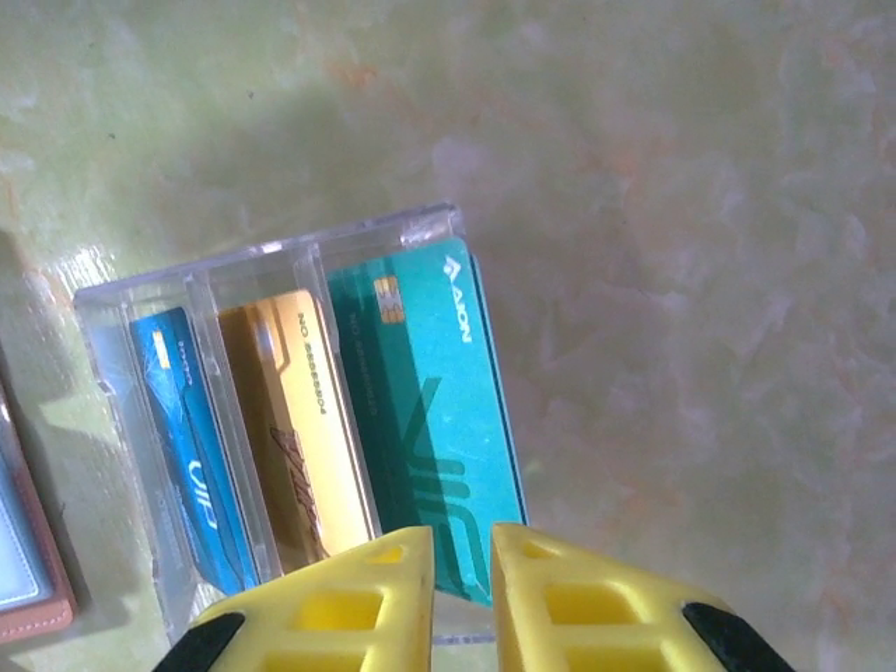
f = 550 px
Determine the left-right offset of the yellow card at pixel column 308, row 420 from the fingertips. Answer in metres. 0.038 metres to the left
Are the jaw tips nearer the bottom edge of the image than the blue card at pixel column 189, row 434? yes
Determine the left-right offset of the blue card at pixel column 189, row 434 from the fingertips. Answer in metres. 0.076 metres to the left
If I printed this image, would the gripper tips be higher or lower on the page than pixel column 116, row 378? lower
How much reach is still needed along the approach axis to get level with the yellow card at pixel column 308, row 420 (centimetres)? 4.6 centimetres
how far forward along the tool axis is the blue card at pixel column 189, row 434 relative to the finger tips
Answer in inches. 2.3 inches
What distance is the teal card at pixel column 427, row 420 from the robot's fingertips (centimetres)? 4.2 centimetres
